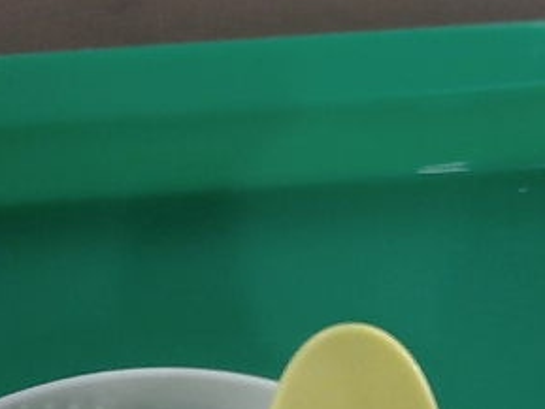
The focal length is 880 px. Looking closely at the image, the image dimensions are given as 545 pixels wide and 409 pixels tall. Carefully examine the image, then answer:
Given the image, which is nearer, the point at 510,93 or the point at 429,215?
the point at 510,93

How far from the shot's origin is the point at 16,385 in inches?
7.55

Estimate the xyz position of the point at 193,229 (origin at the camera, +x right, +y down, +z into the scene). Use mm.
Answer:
(-18, 6, 198)

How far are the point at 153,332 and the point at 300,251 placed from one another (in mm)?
38

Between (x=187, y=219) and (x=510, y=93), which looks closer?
(x=510, y=93)

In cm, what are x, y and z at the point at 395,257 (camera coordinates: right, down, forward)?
(2.8, 1.2, 19.8)

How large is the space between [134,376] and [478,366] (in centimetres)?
7.7

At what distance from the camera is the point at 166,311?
0.641ft

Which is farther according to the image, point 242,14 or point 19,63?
point 242,14

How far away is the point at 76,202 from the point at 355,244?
6.3 cm

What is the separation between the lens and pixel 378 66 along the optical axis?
174 millimetres

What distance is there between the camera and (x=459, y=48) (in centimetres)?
17.5

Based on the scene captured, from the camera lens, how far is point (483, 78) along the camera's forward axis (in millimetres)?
174

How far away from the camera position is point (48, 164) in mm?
187

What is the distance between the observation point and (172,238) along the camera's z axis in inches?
7.79

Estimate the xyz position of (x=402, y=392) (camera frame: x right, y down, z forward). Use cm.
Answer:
(2.2, 3.2, 14.6)

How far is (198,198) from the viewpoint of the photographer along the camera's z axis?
0.199 meters

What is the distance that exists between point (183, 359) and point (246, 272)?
0.024m

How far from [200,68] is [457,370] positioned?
0.286ft

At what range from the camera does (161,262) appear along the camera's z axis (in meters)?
0.197

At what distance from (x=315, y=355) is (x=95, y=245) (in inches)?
2.78
